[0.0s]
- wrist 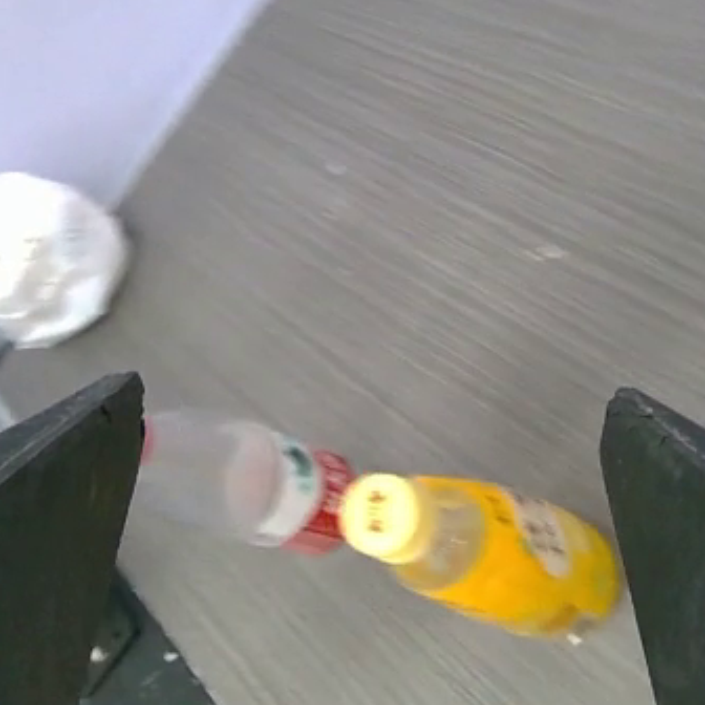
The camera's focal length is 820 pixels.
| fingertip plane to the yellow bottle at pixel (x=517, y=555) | 5.5 cm. |
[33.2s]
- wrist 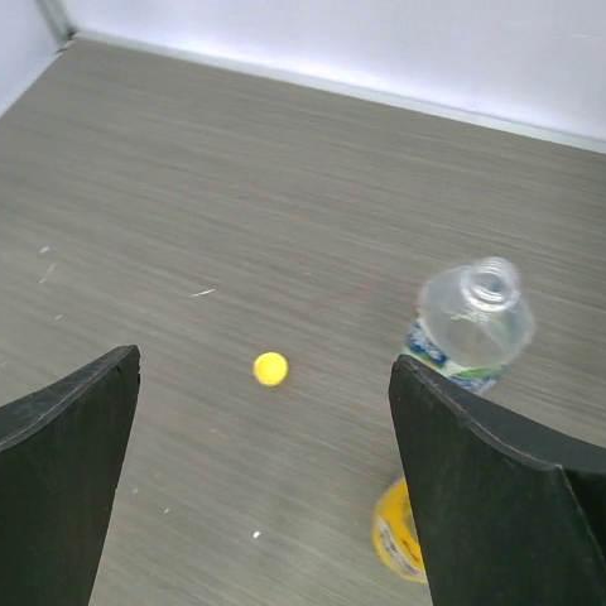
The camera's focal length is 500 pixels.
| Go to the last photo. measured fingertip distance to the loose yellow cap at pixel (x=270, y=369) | 31.7 cm. |
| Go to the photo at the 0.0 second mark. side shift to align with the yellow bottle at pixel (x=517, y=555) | Right by 5.9 cm. |
